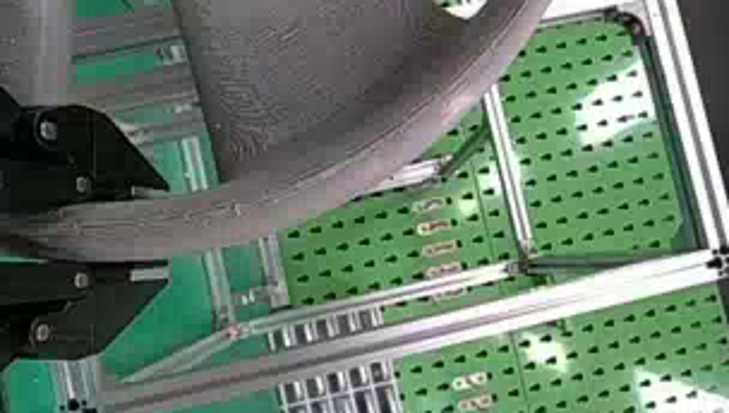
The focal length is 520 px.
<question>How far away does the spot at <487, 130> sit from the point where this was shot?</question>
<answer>0.732 m</answer>
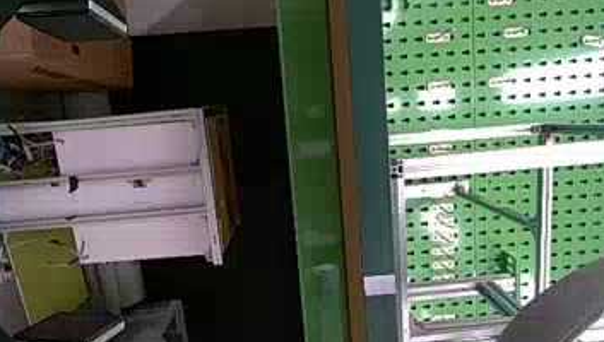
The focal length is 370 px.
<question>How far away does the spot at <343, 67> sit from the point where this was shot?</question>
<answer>0.434 m</answer>
